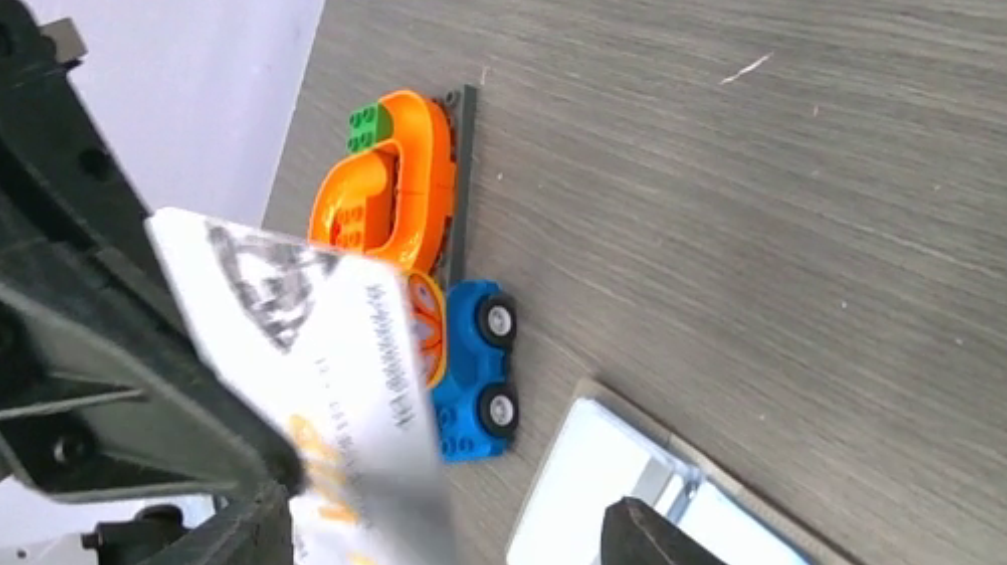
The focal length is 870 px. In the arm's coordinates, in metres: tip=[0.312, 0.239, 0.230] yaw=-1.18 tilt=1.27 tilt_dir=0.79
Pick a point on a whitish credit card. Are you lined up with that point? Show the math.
Whitish credit card: at (296, 308)
Where the gripper would land if lowered vertically: (445, 505)
Gap right in the picture ~ 0.004 m
Gap up in the picture ~ 0.028 m
Picture right, in the arm's axes = (cos(yaw), sin(yaw)) = (cos(-1.18), sin(-1.18)) = (0.381, -0.925)
Picture up, in the arm's axes = (-sin(yaw), cos(yaw)) = (0.925, 0.381)
Move = gap right * picture right + gap up * picture up = 0.004 * (0.381, -0.925) + 0.028 * (0.925, 0.381) = (0.027, 0.007) m
Goal = tip + move = (0.312, 0.239) + (0.027, 0.007) = (0.339, 0.246) m
Length of the move = sqrt(0.027**2 + 0.007**2) = 0.028 m
Lined up (within 0.02 m)? 0.028 >= 0.02, so no
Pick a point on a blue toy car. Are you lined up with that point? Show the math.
Blue toy car: at (473, 395)
Where the gripper would land if lowered vertically: (445, 505)
Gap right in the picture ~ -0.223 m, after correcting for the viewing angle (in raw pixels, the point is right of the landing spot)
Gap up in the picture ~ 0.080 m
Picture right, in the arm's axes = (cos(yaw), sin(yaw)) = (cos(-1.18), sin(-1.18)) = (0.381, -0.925)
Picture up, in the arm's axes = (-sin(yaw), cos(yaw)) = (0.925, 0.381)
Move = gap right * picture right + gap up * picture up = -0.223 * (0.381, -0.925) + 0.080 * (0.925, 0.381) = (-0.011, 0.237) m
Goal = tip + move = (0.312, 0.239) + (-0.011, 0.237) = (0.301, 0.476) m
Length of the move = sqrt((-0.011)**2 + 0.237**2) = 0.237 m
Lined up (within 0.02 m)? 0.237 >= 0.02, so no
